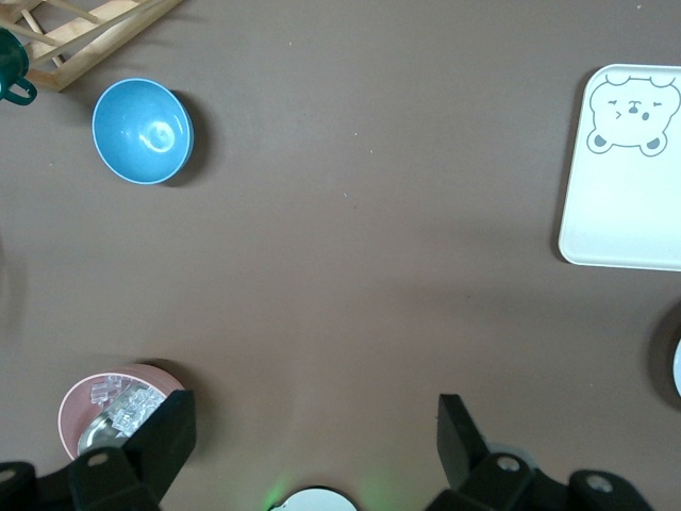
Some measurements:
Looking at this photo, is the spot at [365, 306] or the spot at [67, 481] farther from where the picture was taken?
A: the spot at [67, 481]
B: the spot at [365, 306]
B
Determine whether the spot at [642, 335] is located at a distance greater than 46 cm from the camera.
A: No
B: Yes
B
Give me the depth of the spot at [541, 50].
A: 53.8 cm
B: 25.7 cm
A
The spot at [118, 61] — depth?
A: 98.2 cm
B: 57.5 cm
B
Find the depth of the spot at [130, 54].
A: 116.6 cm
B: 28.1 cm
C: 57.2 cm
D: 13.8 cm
C
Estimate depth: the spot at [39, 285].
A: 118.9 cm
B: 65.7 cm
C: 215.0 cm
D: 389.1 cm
B
